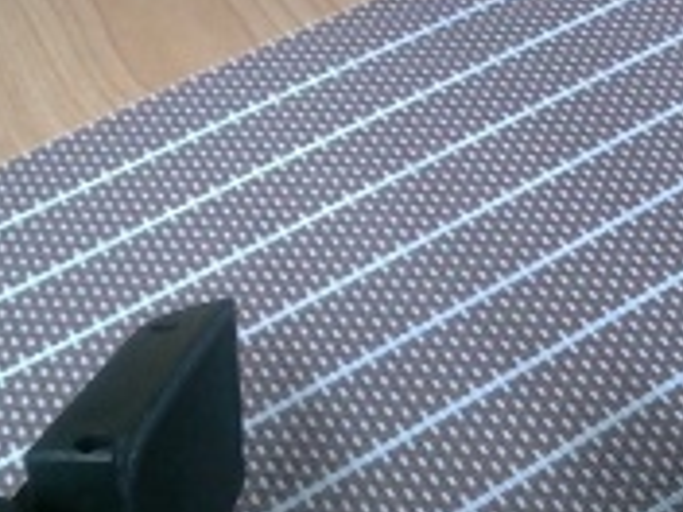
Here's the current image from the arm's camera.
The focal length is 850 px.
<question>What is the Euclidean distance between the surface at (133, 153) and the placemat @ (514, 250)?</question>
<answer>6.5 centimetres.</answer>
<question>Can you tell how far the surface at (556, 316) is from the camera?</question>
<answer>12.0 centimetres.</answer>
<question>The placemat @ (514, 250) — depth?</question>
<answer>12.7 centimetres.</answer>
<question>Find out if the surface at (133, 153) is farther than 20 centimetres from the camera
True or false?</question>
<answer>False.</answer>
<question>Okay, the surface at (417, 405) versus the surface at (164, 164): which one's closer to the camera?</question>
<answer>The surface at (417, 405).</answer>
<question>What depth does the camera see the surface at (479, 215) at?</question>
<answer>13.1 centimetres.</answer>
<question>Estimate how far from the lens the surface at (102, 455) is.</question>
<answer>6.4 centimetres.</answer>
